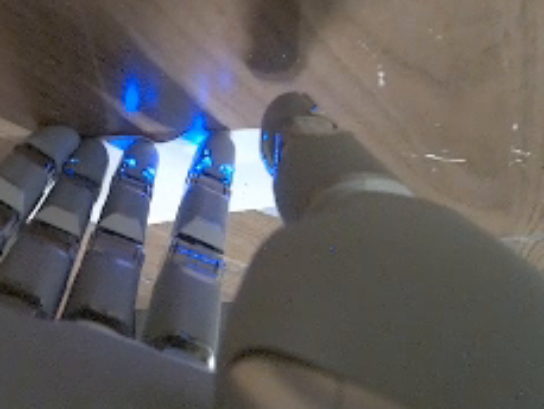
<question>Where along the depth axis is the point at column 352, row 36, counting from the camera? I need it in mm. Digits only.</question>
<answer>167</answer>
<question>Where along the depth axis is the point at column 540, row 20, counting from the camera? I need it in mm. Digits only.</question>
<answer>176</answer>
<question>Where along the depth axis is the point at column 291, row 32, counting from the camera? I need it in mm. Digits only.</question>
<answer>158</answer>
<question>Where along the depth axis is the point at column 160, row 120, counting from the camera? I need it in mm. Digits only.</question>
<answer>193</answer>
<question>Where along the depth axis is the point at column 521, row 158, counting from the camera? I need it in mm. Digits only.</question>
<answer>296</answer>
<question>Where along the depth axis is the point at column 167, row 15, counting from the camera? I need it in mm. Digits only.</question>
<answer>140</answer>
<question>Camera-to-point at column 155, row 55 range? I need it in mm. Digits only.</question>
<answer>156</answer>
